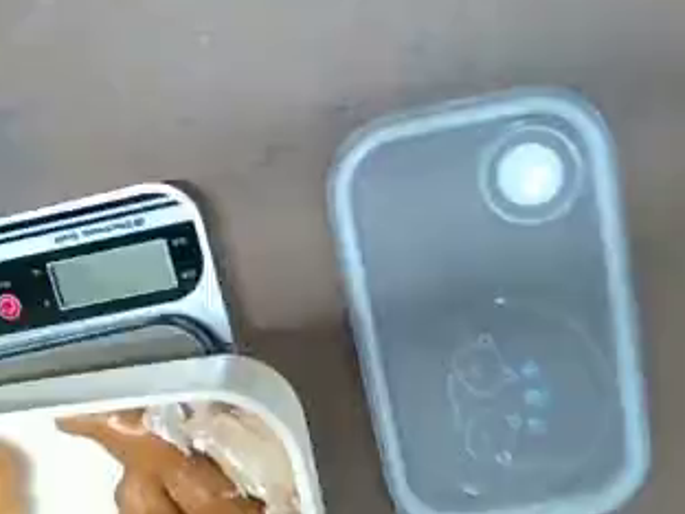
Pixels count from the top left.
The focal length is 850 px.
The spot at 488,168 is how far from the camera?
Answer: Looks like 35.4 cm.
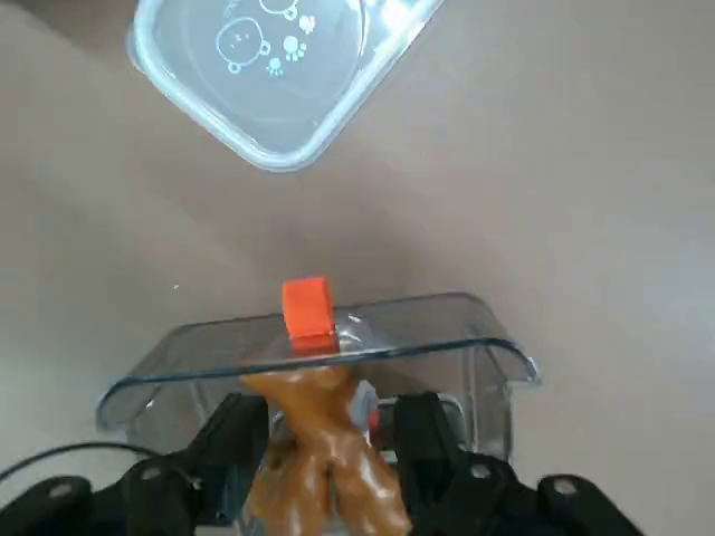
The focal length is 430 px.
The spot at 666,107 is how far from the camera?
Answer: Looks like 22.9 cm.
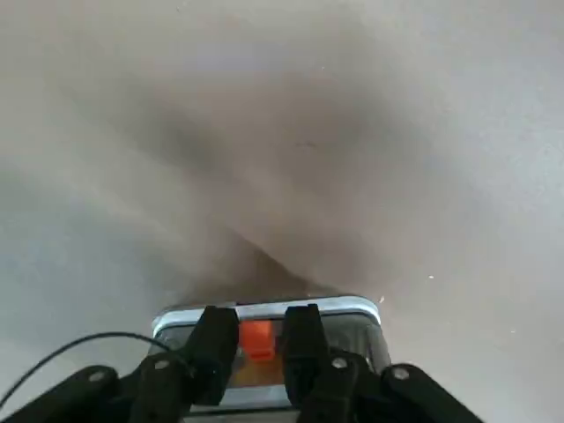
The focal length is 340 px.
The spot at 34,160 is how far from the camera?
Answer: Looks like 14.5 cm.
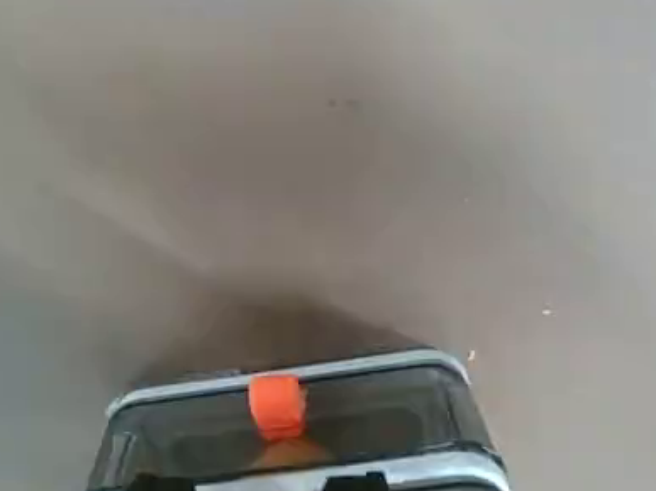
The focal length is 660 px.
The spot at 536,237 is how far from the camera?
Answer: Looks like 21.1 cm.
